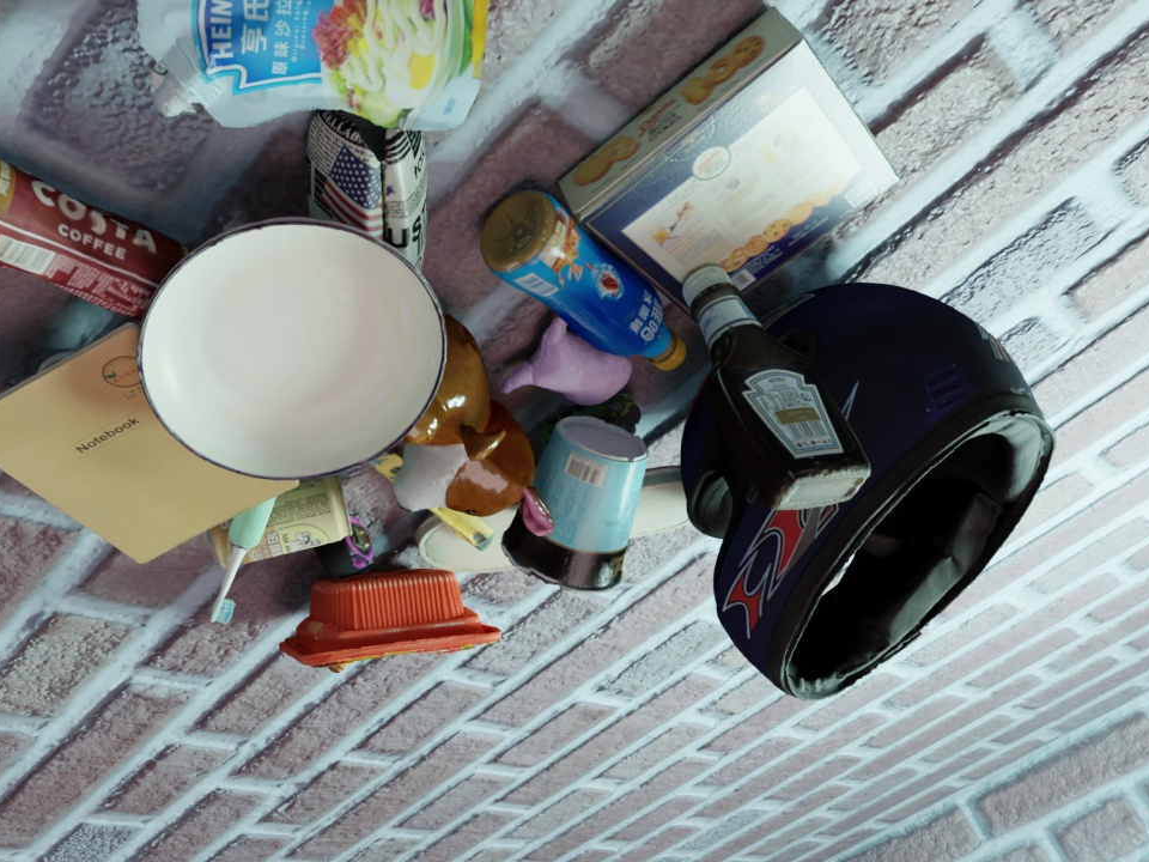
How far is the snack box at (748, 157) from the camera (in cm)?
77.5
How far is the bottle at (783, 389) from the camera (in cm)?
75.8
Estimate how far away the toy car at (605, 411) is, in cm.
95.8
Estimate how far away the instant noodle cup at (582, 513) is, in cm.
91.4
